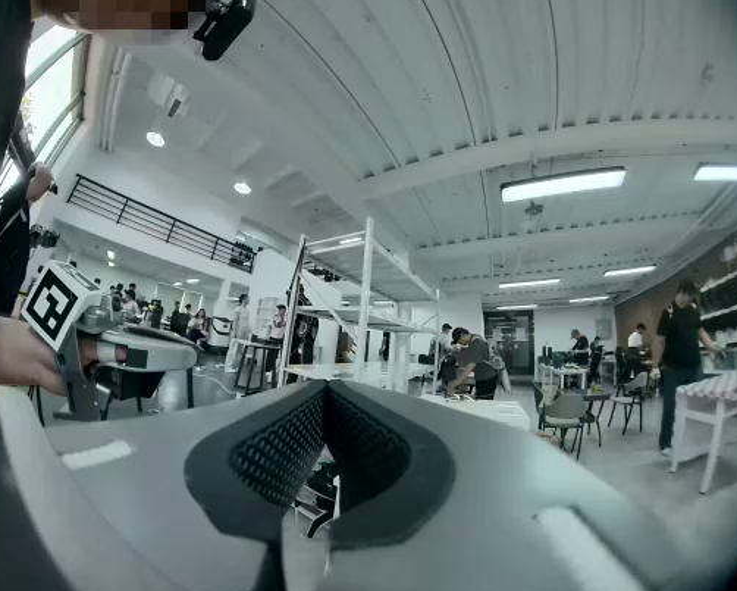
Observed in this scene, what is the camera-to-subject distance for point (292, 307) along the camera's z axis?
1.486 meters

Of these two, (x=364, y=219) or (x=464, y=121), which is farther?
(x=364, y=219)

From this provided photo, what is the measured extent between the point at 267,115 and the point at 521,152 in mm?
2154

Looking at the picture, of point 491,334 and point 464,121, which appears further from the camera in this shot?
point 491,334

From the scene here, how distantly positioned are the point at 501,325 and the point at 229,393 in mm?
6273

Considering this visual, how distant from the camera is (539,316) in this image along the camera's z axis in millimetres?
5158

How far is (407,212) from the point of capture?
2.849m

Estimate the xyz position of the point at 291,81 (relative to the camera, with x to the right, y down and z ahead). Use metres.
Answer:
(-0.501, -1.529, 1.106)

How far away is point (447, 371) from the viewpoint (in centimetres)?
352.4

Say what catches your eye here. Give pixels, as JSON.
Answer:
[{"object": "ribbed ceiling", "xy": [451, 52]}]

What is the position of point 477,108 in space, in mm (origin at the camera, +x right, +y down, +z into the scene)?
(887, -1377, 1291)

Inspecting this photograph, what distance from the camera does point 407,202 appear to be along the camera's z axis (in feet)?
8.591

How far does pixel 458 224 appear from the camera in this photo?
9.951 ft

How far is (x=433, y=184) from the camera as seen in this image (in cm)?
224.7

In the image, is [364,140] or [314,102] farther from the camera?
[364,140]

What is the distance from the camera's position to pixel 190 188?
4.783 meters

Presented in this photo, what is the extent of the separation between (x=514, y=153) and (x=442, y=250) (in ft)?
7.487

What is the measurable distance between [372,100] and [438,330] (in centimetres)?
259.2
